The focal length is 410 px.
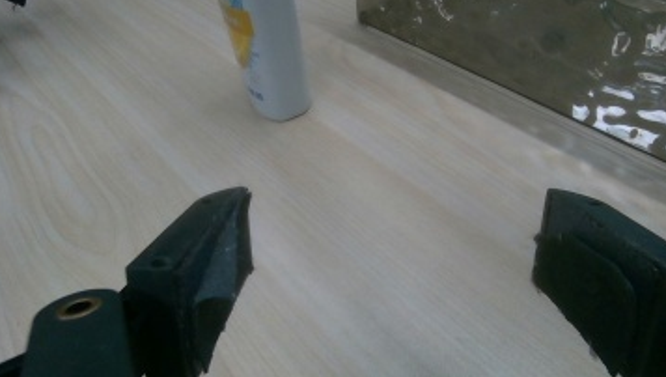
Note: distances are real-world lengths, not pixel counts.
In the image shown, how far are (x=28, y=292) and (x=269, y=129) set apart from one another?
0.14 meters

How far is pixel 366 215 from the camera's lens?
196 mm

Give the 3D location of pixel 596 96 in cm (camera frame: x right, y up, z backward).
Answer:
(13.5, 4.7, -19.9)

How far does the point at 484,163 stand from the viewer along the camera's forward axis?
209 millimetres

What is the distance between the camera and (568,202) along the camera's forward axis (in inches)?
3.32

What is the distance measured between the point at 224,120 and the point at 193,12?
0.15 meters

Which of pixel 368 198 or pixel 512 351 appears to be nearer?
pixel 512 351

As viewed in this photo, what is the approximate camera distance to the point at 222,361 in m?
0.16

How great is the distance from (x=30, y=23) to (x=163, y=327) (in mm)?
407

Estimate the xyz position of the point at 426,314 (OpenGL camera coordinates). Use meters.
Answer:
(0.038, -0.051, -0.163)

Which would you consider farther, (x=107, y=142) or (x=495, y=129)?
(x=107, y=142)

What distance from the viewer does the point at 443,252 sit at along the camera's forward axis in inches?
7.07

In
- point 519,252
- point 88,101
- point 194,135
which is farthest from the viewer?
point 88,101

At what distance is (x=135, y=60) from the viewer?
1.003 ft

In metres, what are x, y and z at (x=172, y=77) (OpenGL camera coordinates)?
(-0.111, 0.077, -0.287)

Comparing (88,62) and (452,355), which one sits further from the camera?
(88,62)

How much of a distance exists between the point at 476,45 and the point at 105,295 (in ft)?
0.77

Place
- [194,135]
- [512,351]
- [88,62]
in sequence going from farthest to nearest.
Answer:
[88,62] > [194,135] > [512,351]

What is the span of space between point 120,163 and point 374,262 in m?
0.16

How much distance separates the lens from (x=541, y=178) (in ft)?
0.65

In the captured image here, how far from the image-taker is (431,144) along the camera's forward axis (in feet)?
0.73

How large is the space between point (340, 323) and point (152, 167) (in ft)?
0.47

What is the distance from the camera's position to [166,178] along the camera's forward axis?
227 millimetres
